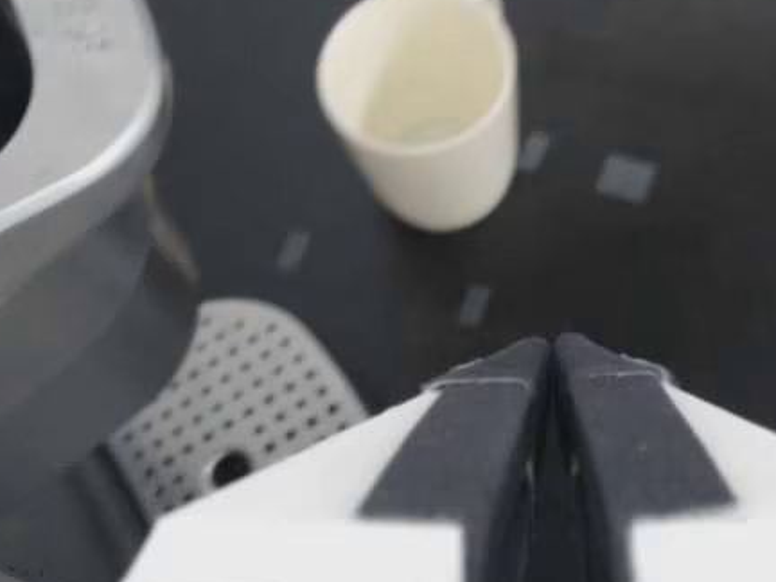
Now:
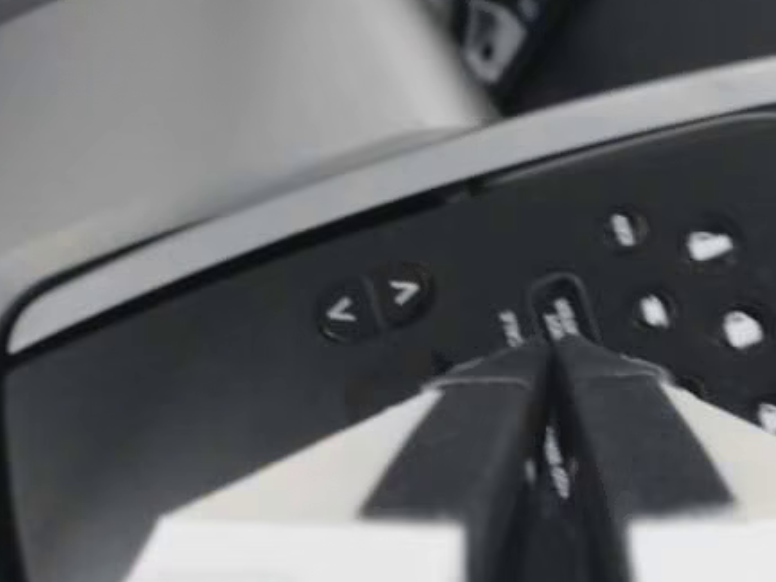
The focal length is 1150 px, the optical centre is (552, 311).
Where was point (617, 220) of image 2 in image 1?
out of view
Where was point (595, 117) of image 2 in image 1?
out of view
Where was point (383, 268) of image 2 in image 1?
out of view
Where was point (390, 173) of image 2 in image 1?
out of view
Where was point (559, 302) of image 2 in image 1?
out of view
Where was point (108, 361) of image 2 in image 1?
out of view
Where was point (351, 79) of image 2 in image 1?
out of view
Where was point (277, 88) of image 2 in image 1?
out of view
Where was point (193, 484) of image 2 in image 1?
out of view
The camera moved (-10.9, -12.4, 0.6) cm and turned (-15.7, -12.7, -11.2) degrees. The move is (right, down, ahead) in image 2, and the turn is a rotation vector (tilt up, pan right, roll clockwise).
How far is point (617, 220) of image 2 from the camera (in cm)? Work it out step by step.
Same point in image 1: out of view, so can't triangulate
Depth ≈ 19.8 cm
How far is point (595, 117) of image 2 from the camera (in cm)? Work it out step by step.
Same point in image 1: out of view, so can't triangulate
Depth ≈ 20.6 cm
